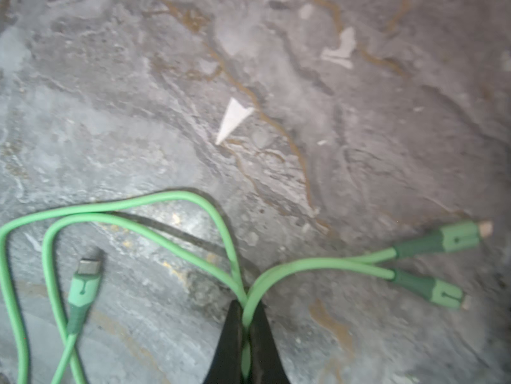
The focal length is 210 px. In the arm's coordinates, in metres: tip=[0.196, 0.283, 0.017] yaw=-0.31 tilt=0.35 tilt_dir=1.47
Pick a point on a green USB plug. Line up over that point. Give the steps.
Green USB plug: at (87, 276)
Going straight down, the gripper lands at: (249, 300)
Offset right in the picture ≈ -0.077 m
Offset up in the picture ≈ 0.010 m
Picture right, in the arm's axes = (cos(yaw), sin(yaw)) = (cos(-0.31), sin(-0.31)) = (0.952, -0.305)
Picture up, in the arm's axes = (-sin(yaw), cos(yaw)) = (0.305, 0.952)
Move = offset right * picture right + offset up * picture up = -0.077 * (0.952, -0.305) + 0.010 * (0.305, 0.952) = (-0.070, 0.033) m
Target = tip + move = (0.196, 0.283) + (-0.070, 0.033) = (0.126, 0.316) m
Length of the move = sqrt((-0.070)^2 + 0.033^2) = 0.077 m
Already lined up (within 0.02 m)? 0.077 >= 0.02, so no
